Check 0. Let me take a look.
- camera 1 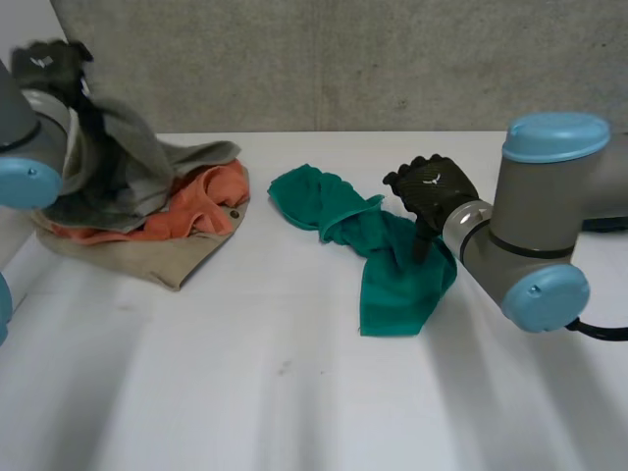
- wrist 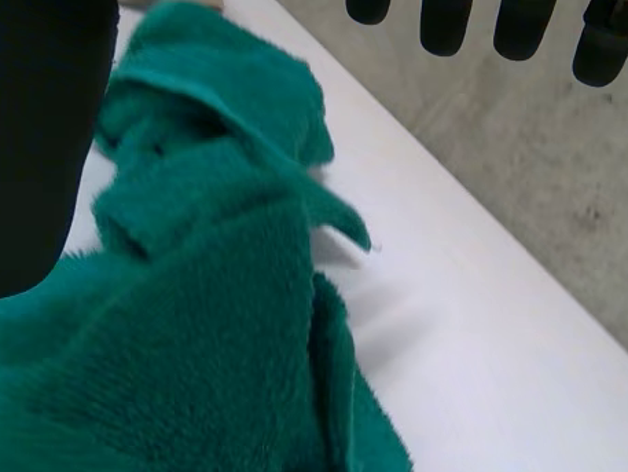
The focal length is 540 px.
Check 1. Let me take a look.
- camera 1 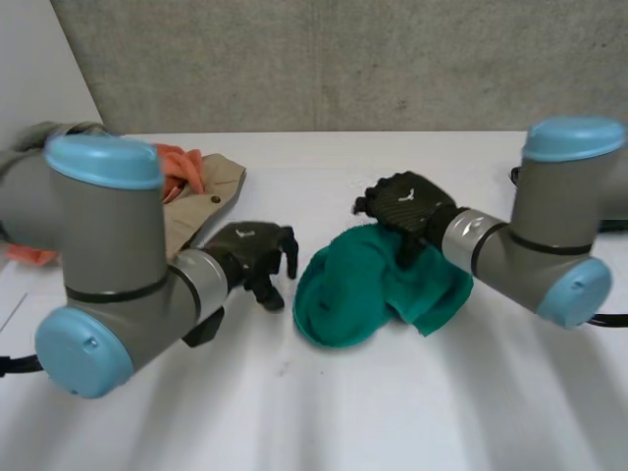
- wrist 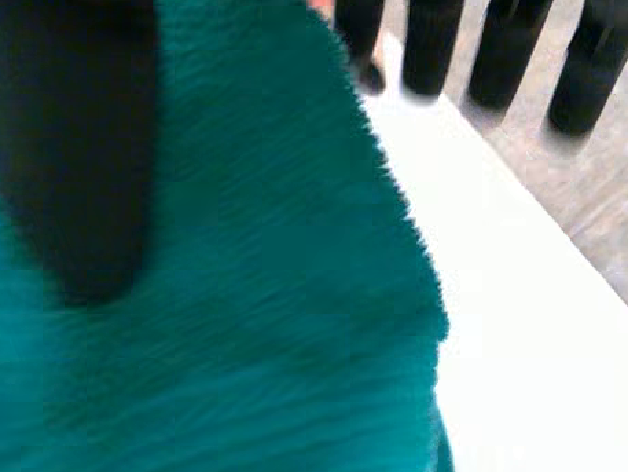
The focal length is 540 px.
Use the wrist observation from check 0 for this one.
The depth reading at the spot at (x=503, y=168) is 23.2 inches.
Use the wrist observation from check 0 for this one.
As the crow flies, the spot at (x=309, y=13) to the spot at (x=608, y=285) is 19.1 inches.
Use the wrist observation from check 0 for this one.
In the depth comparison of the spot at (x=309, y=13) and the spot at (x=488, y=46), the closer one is the spot at (x=488, y=46).
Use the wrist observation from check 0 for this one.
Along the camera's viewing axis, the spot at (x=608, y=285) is 21.4 inches out.
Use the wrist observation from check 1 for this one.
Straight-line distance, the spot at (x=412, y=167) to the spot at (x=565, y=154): 8.3 inches.
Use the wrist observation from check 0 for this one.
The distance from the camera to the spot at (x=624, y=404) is 18.1 inches.
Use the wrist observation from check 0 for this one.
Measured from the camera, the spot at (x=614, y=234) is 21.0 inches away.
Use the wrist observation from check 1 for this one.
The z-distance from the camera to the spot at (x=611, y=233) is 21.8 inches.
